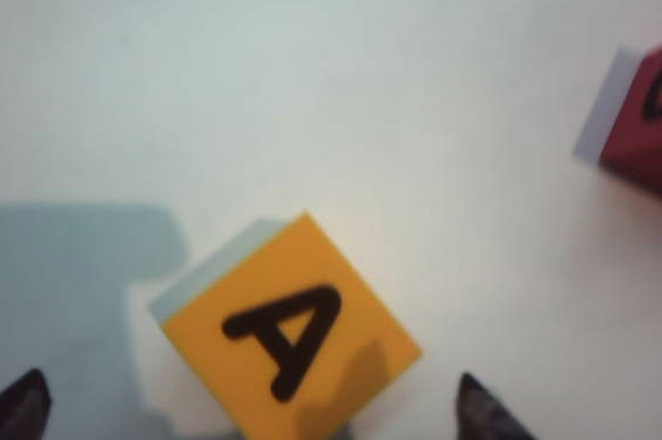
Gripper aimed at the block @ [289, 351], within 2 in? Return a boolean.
true
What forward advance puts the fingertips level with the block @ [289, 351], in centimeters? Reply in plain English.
Moving straight along its axis, the tool tip reaches the level of the block @ [289, 351] after 3.4 cm.
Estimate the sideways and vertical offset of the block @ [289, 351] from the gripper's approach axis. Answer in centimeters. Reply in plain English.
The sideways and vertical offset from the gripper's axis to the block @ [289, 351] is 0.6 cm right and 2.6 cm down.
